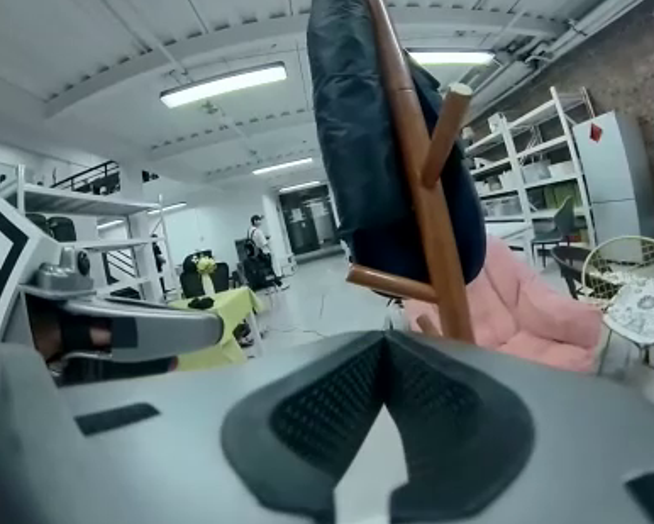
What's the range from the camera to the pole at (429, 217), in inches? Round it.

8

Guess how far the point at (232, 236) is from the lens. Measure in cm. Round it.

419

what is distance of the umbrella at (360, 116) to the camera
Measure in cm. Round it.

18

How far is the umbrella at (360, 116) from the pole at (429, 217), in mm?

103

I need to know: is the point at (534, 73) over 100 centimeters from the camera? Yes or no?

Yes

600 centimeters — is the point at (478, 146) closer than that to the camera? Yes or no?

Yes

